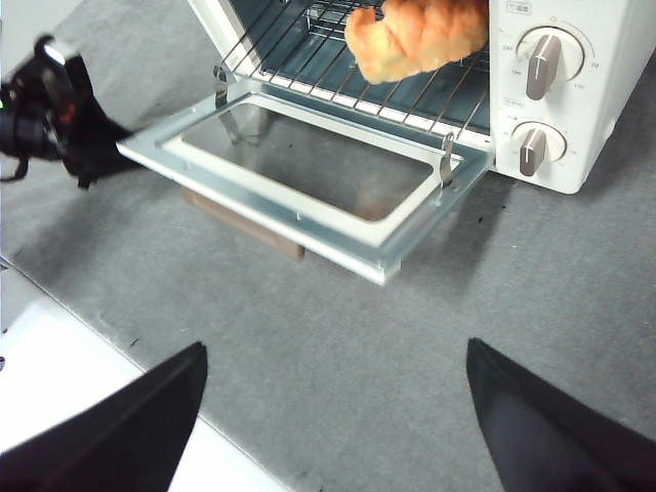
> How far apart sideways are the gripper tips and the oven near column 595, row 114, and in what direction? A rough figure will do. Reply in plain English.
Relative to the jaws, the side-to-side position of the oven near column 595, row 114 is 16 cm right.
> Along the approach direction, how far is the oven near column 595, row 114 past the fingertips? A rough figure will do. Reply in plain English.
Along where the gripper points, the separation between its tips and the oven near column 595, row 114 is 19 cm.
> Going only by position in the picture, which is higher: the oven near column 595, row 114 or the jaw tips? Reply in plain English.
The oven near column 595, row 114 is higher in the picture.
